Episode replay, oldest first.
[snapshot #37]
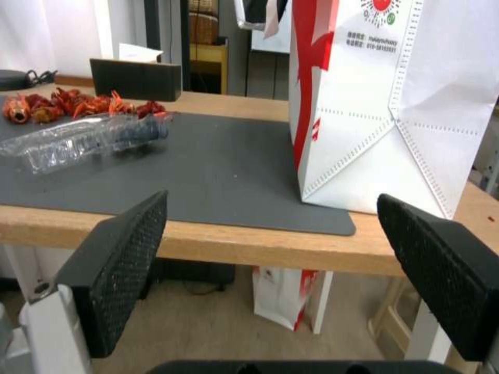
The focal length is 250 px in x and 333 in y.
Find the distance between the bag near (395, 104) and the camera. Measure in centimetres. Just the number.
31.4
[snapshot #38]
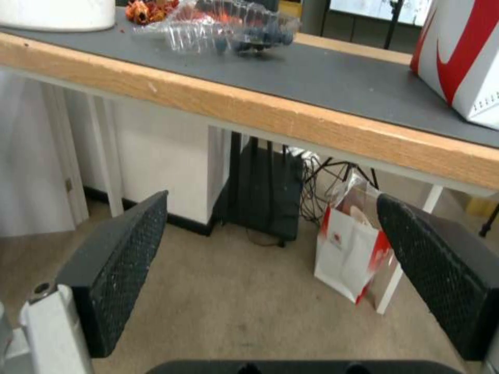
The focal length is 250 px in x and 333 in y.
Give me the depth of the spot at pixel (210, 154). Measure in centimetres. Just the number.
114.1
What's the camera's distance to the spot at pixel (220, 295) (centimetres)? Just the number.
104.9
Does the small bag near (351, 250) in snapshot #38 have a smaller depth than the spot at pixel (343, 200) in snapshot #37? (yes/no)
No.
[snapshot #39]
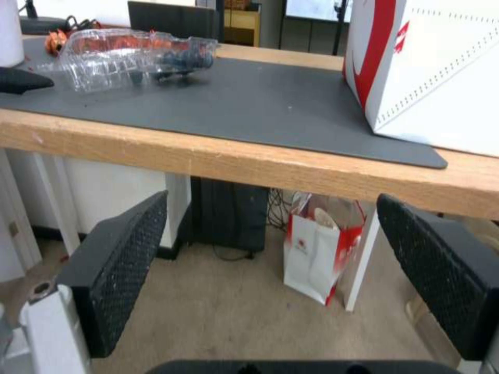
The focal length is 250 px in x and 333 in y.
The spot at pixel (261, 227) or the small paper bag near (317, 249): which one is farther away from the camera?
spot at pixel (261, 227)
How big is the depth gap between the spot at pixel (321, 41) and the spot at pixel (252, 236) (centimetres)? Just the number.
134.7
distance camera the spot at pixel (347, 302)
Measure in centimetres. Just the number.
108.7
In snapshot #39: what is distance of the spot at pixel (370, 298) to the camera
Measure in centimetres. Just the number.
115.5
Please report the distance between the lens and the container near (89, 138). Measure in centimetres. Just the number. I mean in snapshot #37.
39.1
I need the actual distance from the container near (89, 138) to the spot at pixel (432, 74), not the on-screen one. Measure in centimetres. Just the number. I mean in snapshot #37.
48.1
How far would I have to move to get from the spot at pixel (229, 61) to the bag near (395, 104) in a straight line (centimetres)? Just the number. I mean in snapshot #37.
264.7
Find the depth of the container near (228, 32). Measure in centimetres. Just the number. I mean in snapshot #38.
37.8
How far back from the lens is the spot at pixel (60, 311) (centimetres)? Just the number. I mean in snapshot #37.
6.2
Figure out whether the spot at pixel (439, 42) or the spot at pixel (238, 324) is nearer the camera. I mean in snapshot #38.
spot at pixel (439, 42)
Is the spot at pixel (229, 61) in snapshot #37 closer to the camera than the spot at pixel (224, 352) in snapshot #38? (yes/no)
No.
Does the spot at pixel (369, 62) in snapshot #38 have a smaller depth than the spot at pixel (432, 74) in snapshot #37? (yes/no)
No.
